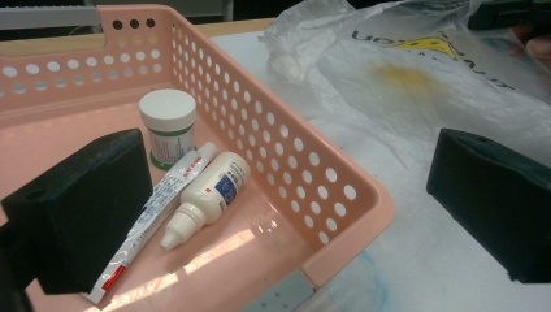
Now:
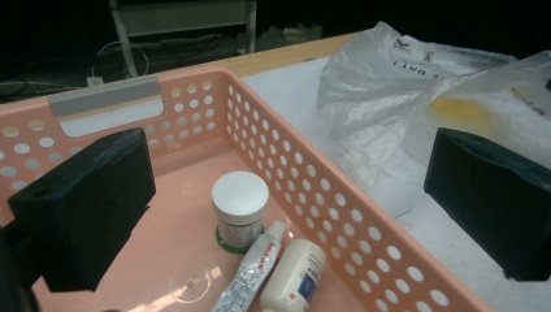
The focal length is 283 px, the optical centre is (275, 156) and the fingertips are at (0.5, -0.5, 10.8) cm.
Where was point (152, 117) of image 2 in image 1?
[93, 48]
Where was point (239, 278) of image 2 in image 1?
[163, 182]
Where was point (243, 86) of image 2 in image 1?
[184, 22]
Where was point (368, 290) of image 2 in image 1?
[285, 195]
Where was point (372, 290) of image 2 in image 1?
[288, 193]
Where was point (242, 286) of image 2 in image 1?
[165, 188]
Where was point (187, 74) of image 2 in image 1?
[129, 8]
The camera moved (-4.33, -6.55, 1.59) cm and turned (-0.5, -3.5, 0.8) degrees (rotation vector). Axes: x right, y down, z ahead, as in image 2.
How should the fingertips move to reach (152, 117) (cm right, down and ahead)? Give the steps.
In image 1: (93, 48)
Lens distortion: small
With the camera's turn undone = (93, 48) rotated by (0.5, 3.5, -0.8) degrees = (115, 51)
Disparity in y = 51 - 117 = -66 px
Pixels from centre = 51 - 156 = -105 px
Depth = (focal length * move down - pixels from centre * move ahead) / disparity = (283 * (-6.55) - (-105) * 1.59) / (-66) = (-1853.65 - (-166.95)) / (-66) = -1686.7 / (-66) = 25.6 cm
Right of the camera = (x - centre x) * depth / focal length = (152 - 275) * 25.6 / 283 = -11.1 cm
Down from the camera = (y - centre y) * depth / focal length = (117 - 156) * 25.6 / 283 = -3.5 cm
Offset = (right, down, depth) - fingertips = (-11.1, -3.5, 25.6) - (0.5, -0.5, 10.8) = (-11.6, -3.0, 14.8) cm
If I closed now, would that point be between the fingertips? no
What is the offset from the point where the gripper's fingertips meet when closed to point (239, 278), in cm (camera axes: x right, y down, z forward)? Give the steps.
In image 1: (163, 182)
Lens distortion: small
With the camera's turn undone = (163, 182) rotated by (0.5, 3.5, -0.8) degrees = (183, 180)
Disparity in y = 180 - 278 = -98 px
Pixels from centre = 180 - 156 = 24 px
Depth = (focal length * move down - pixels from centre * move ahead) / disparity = (283 * (-6.55) - 24 * 1.59) / (-98) = (-1853.65 - 38.16) / (-98) = -1891.81 / (-98) = 19.3 cm
Right of the camera = (x - centre x) * depth / focal length = (239 - 275) * 19.3 / 283 = -2.5 cm
Down from the camera = (y - centre y) * depth / focal length = (278 - 156) * 19.3 / 283 = 8.3 cm
Offset = (right, down, depth) - fingertips = (-2.5, 8.3, 19.3) - (0.5, -0.5, 10.8) = (-3.0, 8.8, 8.5) cm
If I closed now, would that point be between the fingertips? no
